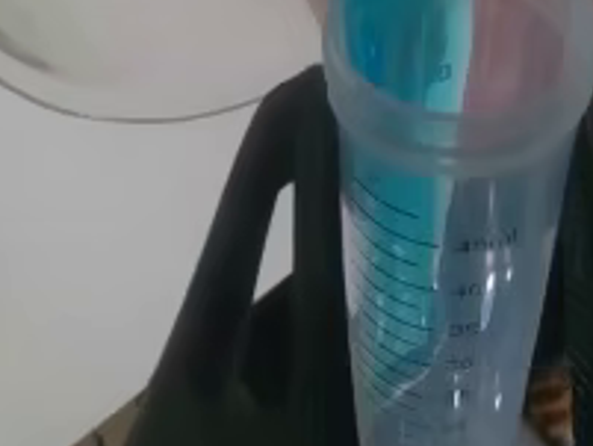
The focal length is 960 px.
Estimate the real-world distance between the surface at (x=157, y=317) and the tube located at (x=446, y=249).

10 inches or so.

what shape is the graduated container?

A cylinder, tapering slightly downward

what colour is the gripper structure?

Black

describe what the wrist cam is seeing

A translucent plastic tube with black graduation lines stands at the right, with blue and pink showing through it. Black gripper parts are next to it. At the upper left, a round-edged clear or pale object is partly in view against a white surface.

